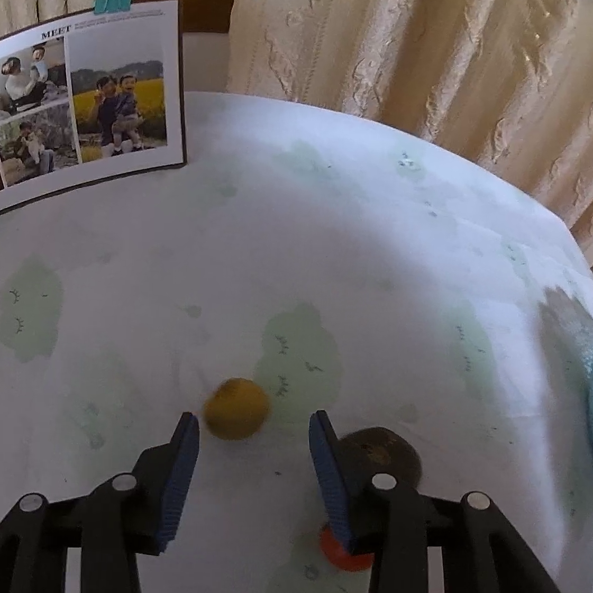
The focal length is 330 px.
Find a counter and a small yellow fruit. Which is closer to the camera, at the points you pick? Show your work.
Counter: pixel (151, 316), depth ≈ 16.2 cm
Small yellow fruit: pixel (237, 415), depth ≈ 13.4 cm
Comparison: 13.4 < 16.2
Closer: small yellow fruit
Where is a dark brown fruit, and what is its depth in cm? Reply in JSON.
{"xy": [383, 454], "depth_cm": 12.1}
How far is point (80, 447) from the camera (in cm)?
12.7
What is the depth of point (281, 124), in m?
0.261
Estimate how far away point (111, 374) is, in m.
0.145
